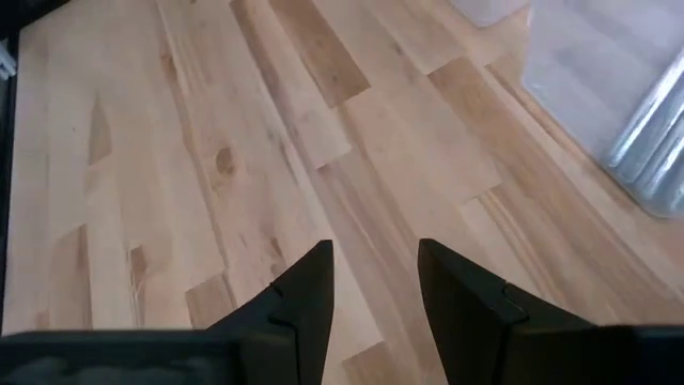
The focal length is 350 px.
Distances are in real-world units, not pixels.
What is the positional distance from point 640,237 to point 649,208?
2.1 centimetres

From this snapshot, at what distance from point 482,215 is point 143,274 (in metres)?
0.286

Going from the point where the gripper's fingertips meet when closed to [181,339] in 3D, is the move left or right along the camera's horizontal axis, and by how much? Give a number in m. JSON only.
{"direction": "left", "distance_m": 0.027}

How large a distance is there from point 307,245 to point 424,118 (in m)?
0.143

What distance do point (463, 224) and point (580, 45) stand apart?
18.2cm

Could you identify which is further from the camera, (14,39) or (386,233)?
(14,39)

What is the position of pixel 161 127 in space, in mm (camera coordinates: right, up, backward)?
(-201, 71, -370)

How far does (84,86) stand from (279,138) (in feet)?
1.019

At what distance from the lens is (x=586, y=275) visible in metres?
0.215

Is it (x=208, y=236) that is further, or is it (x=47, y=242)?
(x=47, y=242)

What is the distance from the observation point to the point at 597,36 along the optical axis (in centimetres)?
27.9

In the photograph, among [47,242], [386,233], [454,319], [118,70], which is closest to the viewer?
[454,319]

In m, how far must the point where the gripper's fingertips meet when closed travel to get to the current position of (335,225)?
0.166

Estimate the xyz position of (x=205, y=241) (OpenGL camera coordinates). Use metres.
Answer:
(-0.124, -0.041, -0.299)

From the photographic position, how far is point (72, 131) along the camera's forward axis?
40.9cm

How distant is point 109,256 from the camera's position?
0.319 meters

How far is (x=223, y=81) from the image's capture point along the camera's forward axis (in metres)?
0.373

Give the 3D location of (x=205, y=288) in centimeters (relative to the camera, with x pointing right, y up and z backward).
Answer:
(-11.6, -7.7, -28.0)

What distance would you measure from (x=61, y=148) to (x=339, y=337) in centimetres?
40.0

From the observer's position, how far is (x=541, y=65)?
0.925ft

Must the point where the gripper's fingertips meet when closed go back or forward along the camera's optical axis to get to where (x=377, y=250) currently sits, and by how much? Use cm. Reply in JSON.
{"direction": "forward", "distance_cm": 14.7}

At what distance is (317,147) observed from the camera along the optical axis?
1.007 ft

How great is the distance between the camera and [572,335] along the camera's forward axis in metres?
0.044

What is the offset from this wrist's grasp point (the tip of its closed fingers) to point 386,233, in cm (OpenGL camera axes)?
(1.8, -1.2, -15.1)

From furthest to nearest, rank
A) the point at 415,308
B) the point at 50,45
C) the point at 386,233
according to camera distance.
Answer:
the point at 50,45 > the point at 386,233 > the point at 415,308

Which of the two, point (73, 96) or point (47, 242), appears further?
point (73, 96)

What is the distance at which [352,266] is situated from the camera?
257mm
